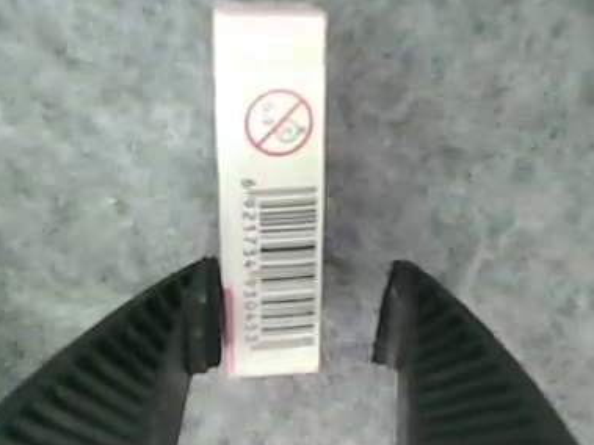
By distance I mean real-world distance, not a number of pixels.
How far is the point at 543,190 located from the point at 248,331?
0.193ft

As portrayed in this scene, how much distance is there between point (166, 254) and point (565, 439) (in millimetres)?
75

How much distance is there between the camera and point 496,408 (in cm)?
9.7

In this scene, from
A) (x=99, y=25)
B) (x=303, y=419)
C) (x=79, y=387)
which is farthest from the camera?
(x=303, y=419)

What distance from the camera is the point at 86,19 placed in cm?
11.8

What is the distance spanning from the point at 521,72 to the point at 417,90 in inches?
0.70

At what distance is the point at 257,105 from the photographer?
109mm

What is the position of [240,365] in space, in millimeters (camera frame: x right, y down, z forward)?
(-10, 26, 129)

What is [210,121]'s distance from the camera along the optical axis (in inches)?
4.94

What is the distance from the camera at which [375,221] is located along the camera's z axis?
5.18 inches

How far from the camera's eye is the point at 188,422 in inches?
5.78

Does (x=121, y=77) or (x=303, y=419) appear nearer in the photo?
(x=121, y=77)

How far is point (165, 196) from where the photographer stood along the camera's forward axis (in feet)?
0.425

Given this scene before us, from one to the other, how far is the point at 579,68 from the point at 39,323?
0.110 m

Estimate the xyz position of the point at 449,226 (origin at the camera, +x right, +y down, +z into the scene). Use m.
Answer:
(0.028, 0.001, 0.132)

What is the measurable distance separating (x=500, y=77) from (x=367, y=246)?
39mm

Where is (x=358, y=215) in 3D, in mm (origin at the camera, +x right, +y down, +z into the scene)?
(11, -1, 131)

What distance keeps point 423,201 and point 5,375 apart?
9.0 cm

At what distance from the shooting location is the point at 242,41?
10.5cm

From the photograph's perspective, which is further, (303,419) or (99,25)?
(303,419)

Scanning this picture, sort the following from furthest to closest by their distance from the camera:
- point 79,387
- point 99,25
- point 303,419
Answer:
point 303,419 → point 99,25 → point 79,387

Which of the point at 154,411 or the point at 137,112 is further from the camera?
the point at 137,112

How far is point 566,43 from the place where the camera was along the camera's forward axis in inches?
4.72
